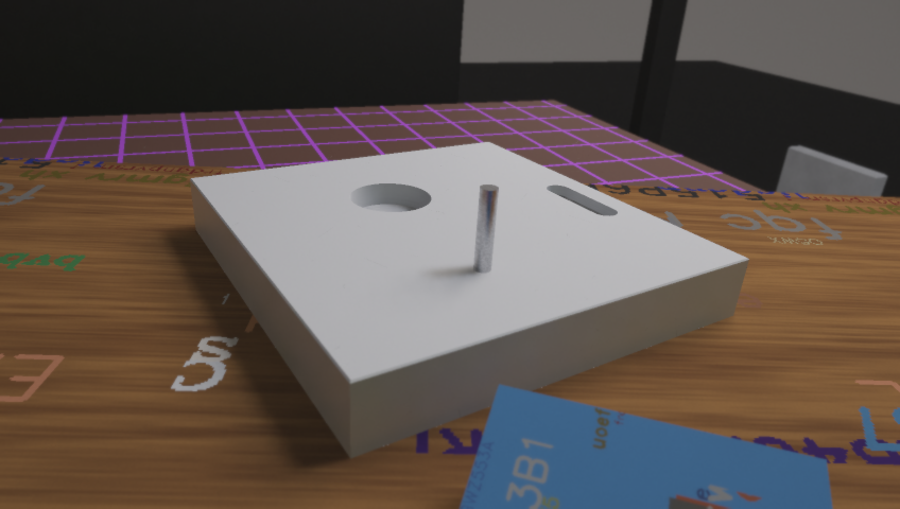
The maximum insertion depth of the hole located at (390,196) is 0.009 m.
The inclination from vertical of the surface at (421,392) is 0°.
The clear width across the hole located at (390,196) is 0.033 m.
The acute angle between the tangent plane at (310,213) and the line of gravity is 90°.
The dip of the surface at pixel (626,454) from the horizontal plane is 17°.
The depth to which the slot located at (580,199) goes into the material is 0.004 m.
